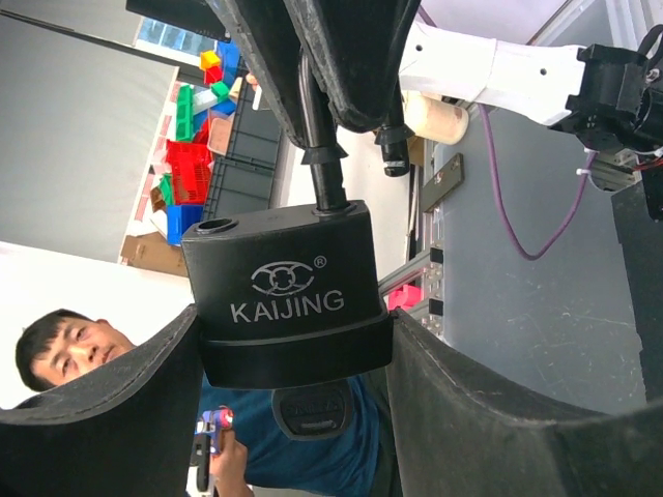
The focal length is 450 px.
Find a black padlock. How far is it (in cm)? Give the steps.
Location: (279, 261)
Opposite edges: (198, 312), (377, 282)
Size in the image = sqrt((377 - 198)^2 + (312 - 282)^2) = 181 px
Physical size: about 5.1 cm
Distance = focal length * physical size / size in the image = 450 * 5.1 / 181 = 12.7 cm
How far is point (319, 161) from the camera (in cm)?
12.2
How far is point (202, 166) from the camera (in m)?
2.484
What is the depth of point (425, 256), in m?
0.931
